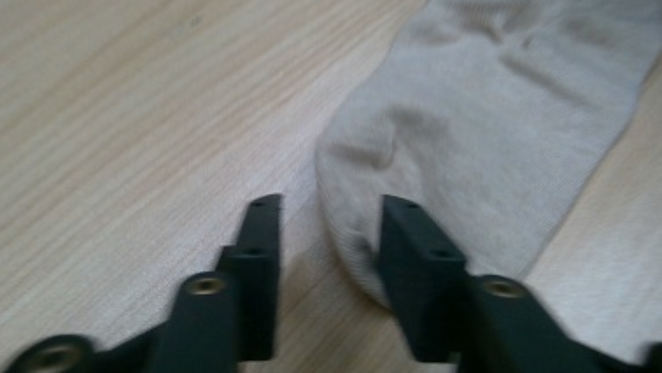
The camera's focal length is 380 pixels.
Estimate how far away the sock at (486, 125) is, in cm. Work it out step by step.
Physical size ≈ 7.9 cm
Opposite edges: (386, 58), (580, 189)
Size in pixels = sqrt((580 - 386)^2 + (189 - 58)^2) = 234 px
Distance from the camera = focal length * physical size / size in pixels = 380 * 7.9 / 234 = 12.8 cm
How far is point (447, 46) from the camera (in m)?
0.144
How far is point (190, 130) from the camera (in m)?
0.138
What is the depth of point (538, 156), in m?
0.122
